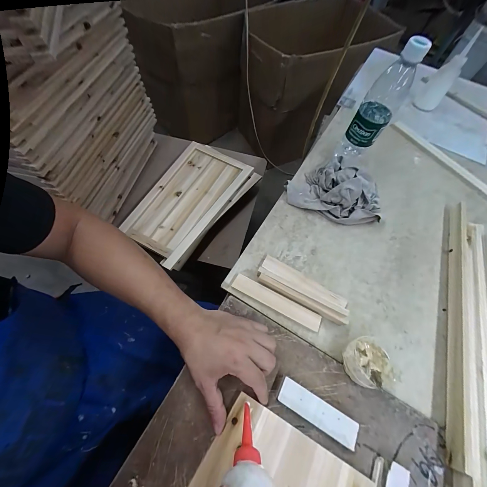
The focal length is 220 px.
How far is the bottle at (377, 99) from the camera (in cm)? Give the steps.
Opposite edges: (425, 37), (339, 163)
Real size ≈ 29.1 cm
Size in pixels = √((425 − 339)² + (163 − 37)²) = 153 px
Distance = focal length × real size / size in pixels = 220 × 29.1 / 153 = 41.8 cm
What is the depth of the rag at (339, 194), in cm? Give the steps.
Opposite edges: (288, 182), (380, 218)
Real size ≈ 20.7 cm
Size in pixels = √((380 − 288)² + (218 − 182)²) = 99 px
Distance = focal length × real size / size in pixels = 220 × 20.7 / 99 = 46.0 cm
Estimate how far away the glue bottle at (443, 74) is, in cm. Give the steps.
Opposite edges: (481, 26), (420, 110)
Real size ≈ 26.1 cm
Size in pixels = √((481 − 420)² + (110 − 26)²) = 104 px
Distance = focal length × real size / size in pixels = 220 × 26.1 / 104 = 55.2 cm
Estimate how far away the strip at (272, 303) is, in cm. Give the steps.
Opposite edges: (234, 279), (320, 325)
Real size ≈ 16.5 cm
Size in pixels = √((320 − 234)² + (325 − 279)²) = 98 px
Distance = focal length × real size / size in pixels = 220 × 16.5 / 98 = 37.0 cm
